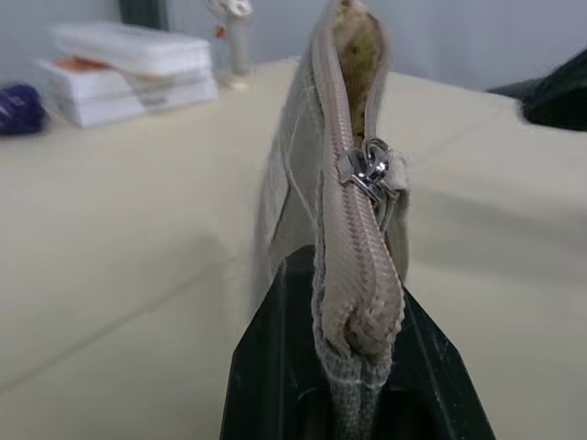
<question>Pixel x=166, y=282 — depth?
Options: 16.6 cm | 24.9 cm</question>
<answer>24.9 cm</answer>
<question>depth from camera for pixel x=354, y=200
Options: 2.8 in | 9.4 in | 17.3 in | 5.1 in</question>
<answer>2.8 in</answer>
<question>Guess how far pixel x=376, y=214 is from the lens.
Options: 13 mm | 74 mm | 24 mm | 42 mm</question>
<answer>74 mm</answer>
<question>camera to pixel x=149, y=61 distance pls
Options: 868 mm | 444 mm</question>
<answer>444 mm</answer>
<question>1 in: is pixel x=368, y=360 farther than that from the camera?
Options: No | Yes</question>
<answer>Yes</answer>
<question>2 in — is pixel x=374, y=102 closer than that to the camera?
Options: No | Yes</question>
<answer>No</answer>
